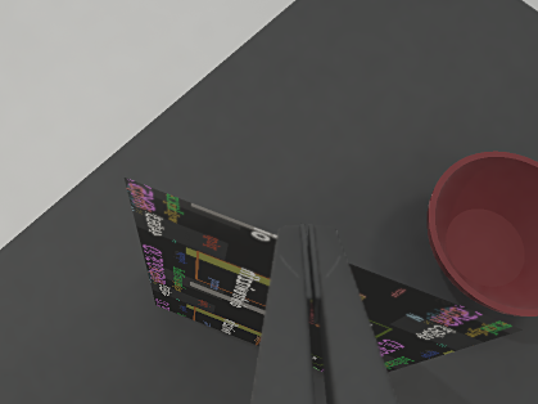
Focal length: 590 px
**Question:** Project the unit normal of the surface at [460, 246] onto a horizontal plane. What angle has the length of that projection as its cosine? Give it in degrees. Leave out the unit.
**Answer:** 90

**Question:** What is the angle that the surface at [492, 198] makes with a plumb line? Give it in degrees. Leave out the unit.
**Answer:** 41

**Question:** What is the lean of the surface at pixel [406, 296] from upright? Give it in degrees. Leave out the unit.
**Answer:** 0

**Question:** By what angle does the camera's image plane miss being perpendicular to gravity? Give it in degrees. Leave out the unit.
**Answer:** 23

